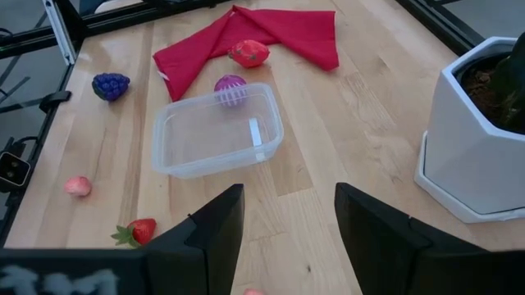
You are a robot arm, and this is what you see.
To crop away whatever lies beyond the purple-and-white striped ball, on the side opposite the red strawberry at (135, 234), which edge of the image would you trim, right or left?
right
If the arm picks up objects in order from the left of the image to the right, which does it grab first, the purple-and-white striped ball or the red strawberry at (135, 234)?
the red strawberry
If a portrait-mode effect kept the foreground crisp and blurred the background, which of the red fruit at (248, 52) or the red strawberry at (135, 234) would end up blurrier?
the red fruit
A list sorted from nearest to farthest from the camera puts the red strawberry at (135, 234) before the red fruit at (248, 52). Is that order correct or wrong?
correct
